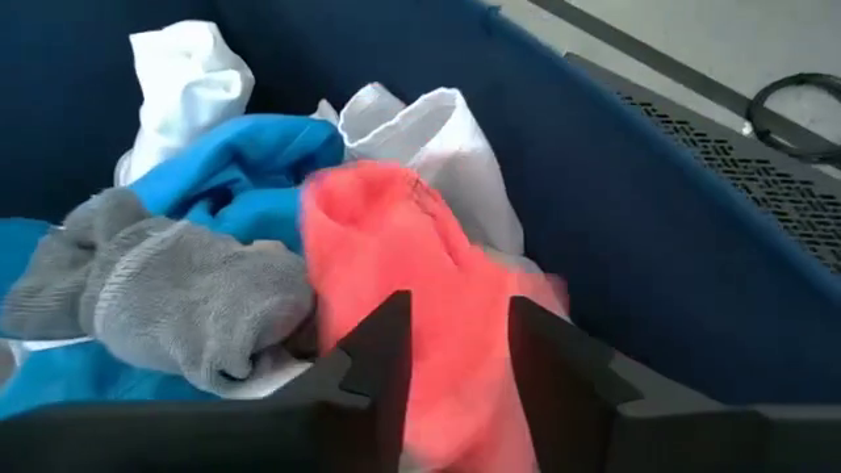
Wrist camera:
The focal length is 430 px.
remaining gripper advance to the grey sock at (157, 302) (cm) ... 1.9
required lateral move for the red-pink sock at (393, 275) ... left
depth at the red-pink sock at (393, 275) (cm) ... 13.2
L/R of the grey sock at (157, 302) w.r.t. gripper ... left
